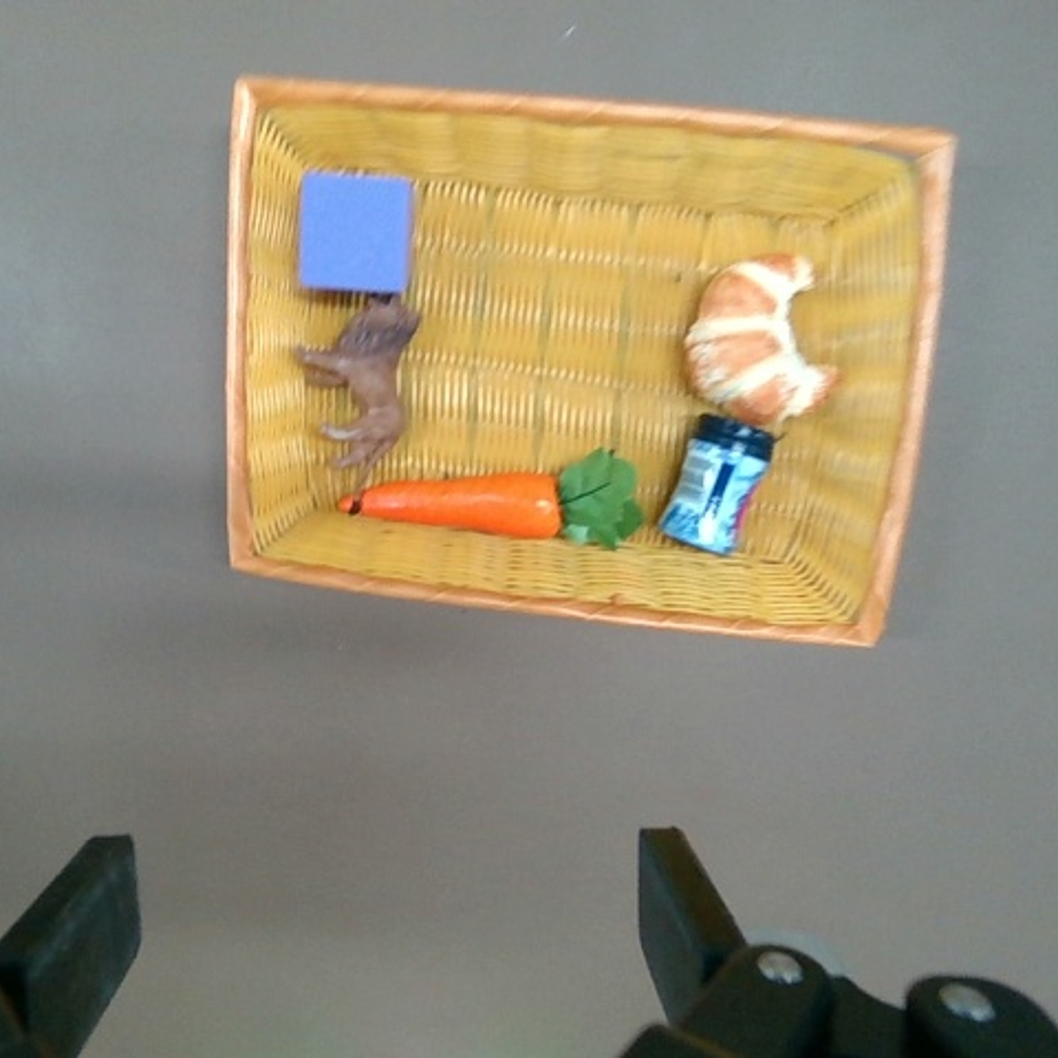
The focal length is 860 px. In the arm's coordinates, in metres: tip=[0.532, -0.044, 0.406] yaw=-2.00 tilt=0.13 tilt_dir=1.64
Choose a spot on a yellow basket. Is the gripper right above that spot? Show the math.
Yellow basket: pixel (576, 607)
Going straight down, the gripper lands at: (492, 522)
Gap right in the image ≈ 0.053 m
Gap up in the image ≈ -0.047 m
Image right, in the arm's axes = (cos(yaw), sin(yaw)) = (cos(-2.00), sin(-2.00)) = (-0.416, -0.909)
Image up, in the arm's axes = (-sin(yaw), cos(yaw)) = (0.909, -0.416)
Move = gap right * image right + gap up * image up = 0.053 * (-0.416, -0.909) + (-0.047) * (0.909, -0.416) = (-0.065, -0.029) m
Goal = tip + move = (0.532, -0.044) + (-0.065, -0.029) = (0.467, -0.073) m
Distance to move = sqrt((-0.065)^2 + (-0.029)^2) = 0.071 m
Lined up (within 0.02 m)? 0.071 >= 0.02, so no
